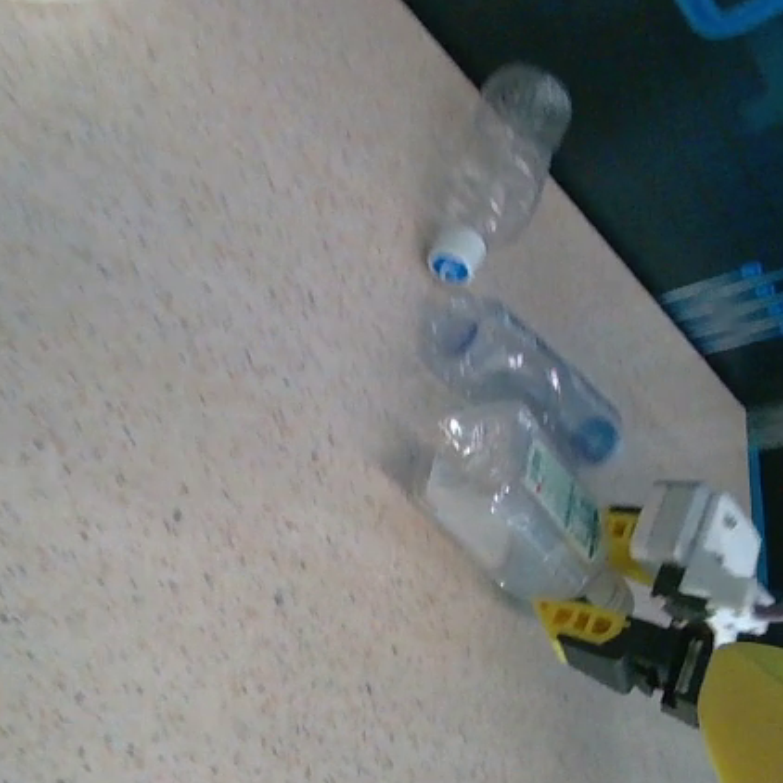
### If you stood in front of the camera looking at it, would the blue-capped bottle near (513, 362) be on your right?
no

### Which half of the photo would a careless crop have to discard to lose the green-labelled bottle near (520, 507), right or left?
right

